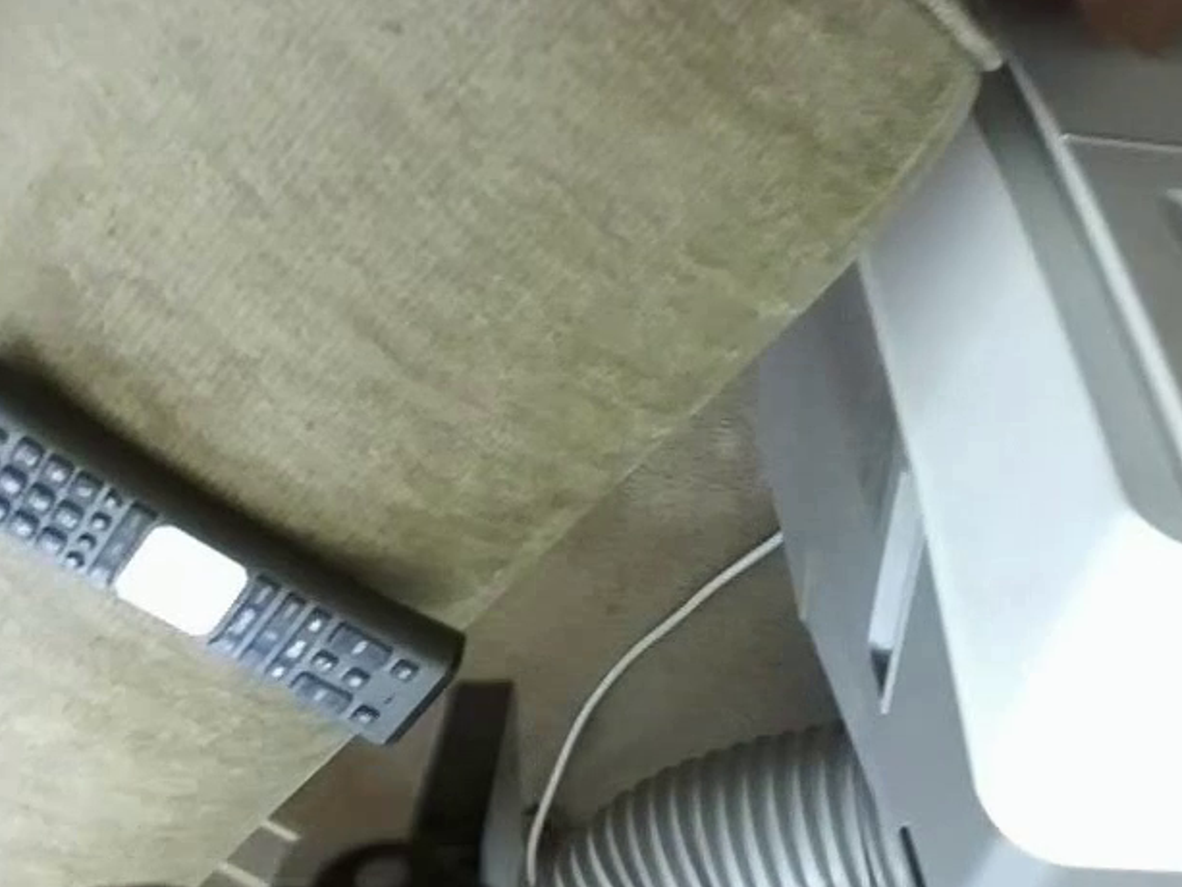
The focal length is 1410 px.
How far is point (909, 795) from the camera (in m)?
0.565
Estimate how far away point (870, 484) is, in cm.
65.0
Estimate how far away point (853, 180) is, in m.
0.437
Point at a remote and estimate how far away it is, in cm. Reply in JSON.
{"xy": [24, 463], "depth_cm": 43.9}
